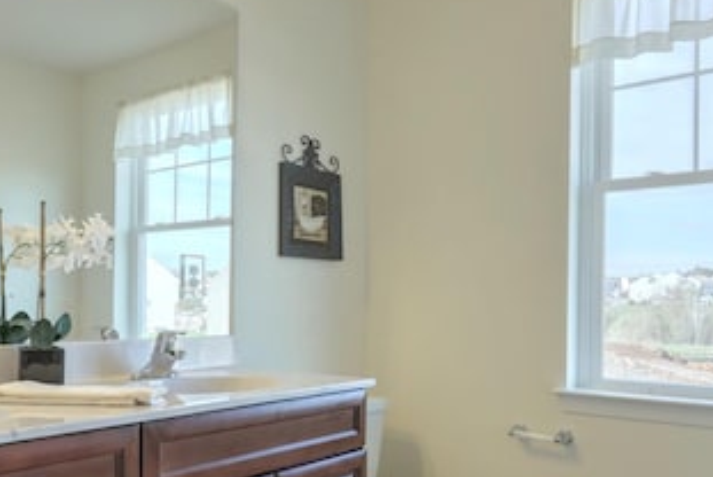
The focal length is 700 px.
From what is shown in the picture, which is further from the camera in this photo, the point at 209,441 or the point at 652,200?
the point at 652,200

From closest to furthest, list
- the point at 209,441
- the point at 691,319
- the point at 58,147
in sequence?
the point at 209,441, the point at 58,147, the point at 691,319

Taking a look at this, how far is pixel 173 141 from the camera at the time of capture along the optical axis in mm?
2151

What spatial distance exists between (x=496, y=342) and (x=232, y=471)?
1.32 meters

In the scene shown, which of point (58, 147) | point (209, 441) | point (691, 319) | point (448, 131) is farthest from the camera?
point (448, 131)

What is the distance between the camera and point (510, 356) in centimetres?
254

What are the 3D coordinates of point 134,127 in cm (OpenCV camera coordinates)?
(-65, -32, 204)

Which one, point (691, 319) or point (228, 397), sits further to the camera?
point (691, 319)

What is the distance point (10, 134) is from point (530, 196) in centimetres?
169

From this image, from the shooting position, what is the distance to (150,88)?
210 centimetres

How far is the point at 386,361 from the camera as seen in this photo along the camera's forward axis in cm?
286

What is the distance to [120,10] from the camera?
2.04 metres

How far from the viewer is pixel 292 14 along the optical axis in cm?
262

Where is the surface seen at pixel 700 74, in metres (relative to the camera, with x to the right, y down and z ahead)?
(1.05, -0.49, 2.33)

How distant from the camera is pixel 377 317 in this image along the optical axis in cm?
290

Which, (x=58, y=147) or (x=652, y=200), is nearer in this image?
(x=58, y=147)

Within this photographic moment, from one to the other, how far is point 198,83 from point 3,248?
82cm

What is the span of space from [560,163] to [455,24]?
69cm

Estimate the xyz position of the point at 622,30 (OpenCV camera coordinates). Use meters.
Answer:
(0.84, -0.65, 2.40)

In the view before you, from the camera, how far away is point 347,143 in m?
2.86

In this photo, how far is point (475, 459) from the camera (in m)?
2.59

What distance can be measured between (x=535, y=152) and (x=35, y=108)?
1.63m

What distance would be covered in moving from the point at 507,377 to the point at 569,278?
1.35ft
